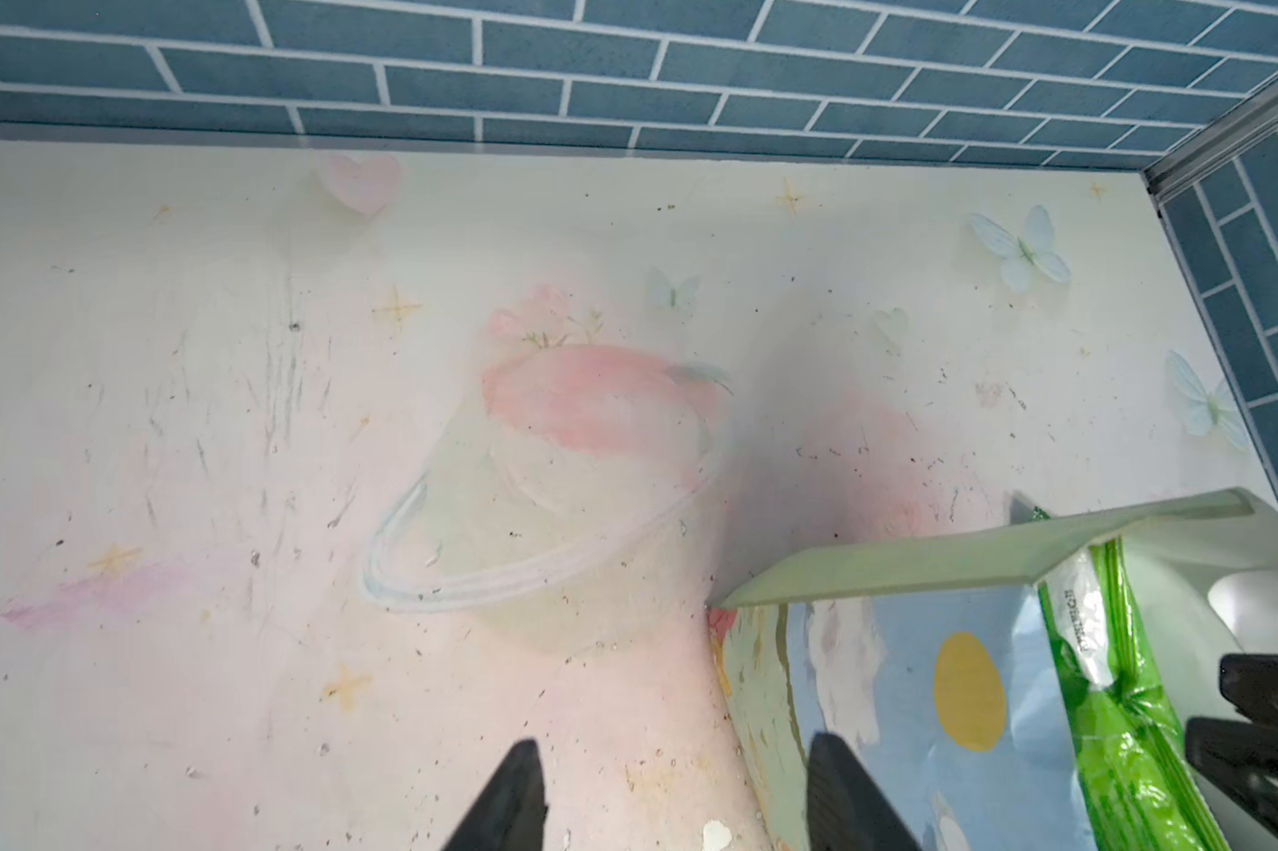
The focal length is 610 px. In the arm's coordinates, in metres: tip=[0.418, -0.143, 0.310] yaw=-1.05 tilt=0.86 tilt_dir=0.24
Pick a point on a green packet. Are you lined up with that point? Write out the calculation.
Green packet: at (1162, 846)
Spot straight below the gripper: (523, 666)
Error right in the picture ≈ 0.229 m
Error up in the picture ≈ -0.055 m
Picture right, in the arm's axes = (cos(yaw), sin(yaw)) = (cos(-1.05), sin(-1.05)) = (0.498, -0.867)
Picture up, in the arm's axes = (-sin(yaw), cos(yaw)) = (0.867, 0.498)
Move = error right × picture right + error up × picture up = 0.229 × (0.498, -0.867) + (-0.055) × (0.867, 0.498) = (0.066, -0.226) m
Target = tip + move = (0.418, -0.143) + (0.066, -0.226) = (0.484, -0.369) m
Length of the move = √(0.066² + (-0.226)²) = 0.235 m
Lined up (within 0.02 m)? 0.235 ≥ 0.02, so no
